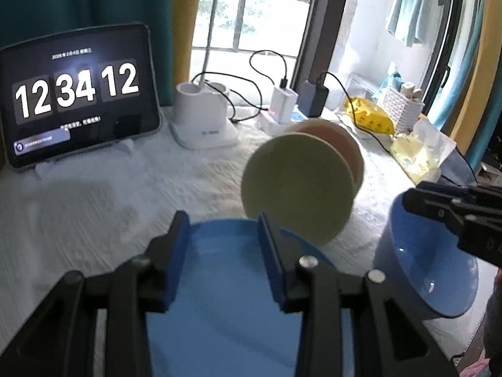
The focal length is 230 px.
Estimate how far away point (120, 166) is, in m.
0.29
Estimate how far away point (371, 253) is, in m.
0.23
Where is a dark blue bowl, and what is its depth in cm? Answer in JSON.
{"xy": [404, 253], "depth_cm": 21.1}
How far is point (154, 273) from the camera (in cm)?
7.2
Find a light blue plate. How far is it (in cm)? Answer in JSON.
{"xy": [224, 347], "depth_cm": 14.4}
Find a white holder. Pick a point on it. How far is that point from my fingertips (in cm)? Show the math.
Where the fingertips would meet: pixel (221, 221), depth ≈ 13.1 cm
White holder: pixel (200, 123), depth ≈ 36.7 cm
Ahead = object depth - fingertip depth = 36.7 - 13.1 = 23.6 cm
Right of the fingertips ≈ -3.3 cm
Down from the fingertips ≈ -9.4 cm
Straight-line distance = √(ahead² + right² + down²) = √(23.6² + (-3.3)² + (-9.4)²) = 25.6 cm
